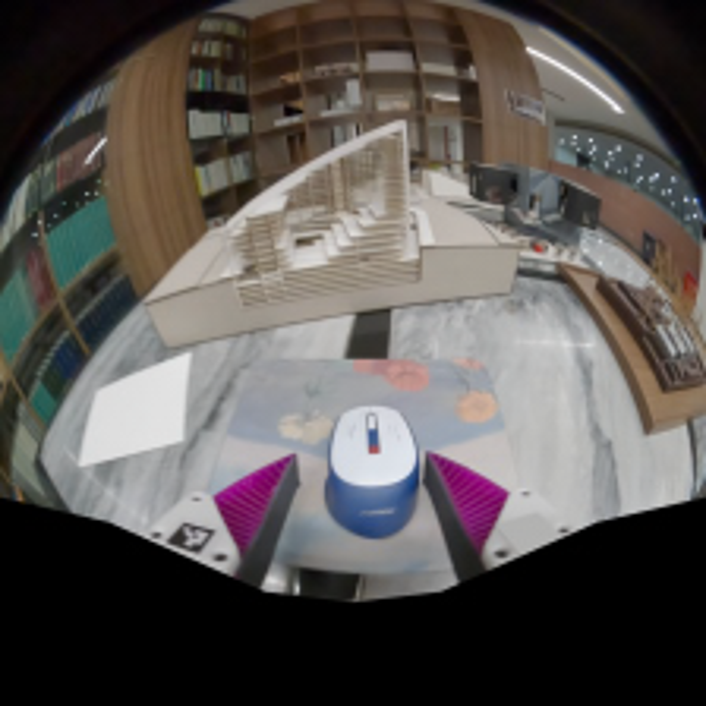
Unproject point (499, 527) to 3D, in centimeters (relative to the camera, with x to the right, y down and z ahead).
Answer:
(5.2, 6.2, 7.2)

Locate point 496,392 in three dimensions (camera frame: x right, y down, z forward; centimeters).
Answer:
(14.5, 4.1, 25.1)

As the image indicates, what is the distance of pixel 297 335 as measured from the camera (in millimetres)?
345

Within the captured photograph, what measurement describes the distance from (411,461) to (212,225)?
210.2cm

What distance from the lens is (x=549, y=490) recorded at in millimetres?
163

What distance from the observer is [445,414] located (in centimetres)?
23.8

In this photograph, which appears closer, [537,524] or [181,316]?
[537,524]

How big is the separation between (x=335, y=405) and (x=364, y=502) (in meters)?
0.115

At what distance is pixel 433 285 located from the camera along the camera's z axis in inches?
14.14

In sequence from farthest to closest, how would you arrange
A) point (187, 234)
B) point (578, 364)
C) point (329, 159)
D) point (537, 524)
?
point (187, 234) > point (329, 159) > point (578, 364) > point (537, 524)

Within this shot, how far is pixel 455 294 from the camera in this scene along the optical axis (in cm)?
37.2

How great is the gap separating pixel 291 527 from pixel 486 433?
0.180 m

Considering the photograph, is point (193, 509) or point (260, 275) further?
point (260, 275)

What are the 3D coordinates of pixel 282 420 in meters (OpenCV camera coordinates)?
(-0.067, 0.064, 0.247)

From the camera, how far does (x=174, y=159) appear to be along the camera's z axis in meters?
1.077

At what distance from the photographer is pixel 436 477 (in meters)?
0.129

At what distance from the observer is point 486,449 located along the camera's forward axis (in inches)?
8.08

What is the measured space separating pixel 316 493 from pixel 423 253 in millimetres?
296

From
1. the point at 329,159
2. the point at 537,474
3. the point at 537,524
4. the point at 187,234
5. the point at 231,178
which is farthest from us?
the point at 231,178

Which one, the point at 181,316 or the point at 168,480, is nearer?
the point at 168,480

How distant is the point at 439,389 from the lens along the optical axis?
26.1 cm

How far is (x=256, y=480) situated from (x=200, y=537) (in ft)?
0.182

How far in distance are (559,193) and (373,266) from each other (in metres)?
0.527
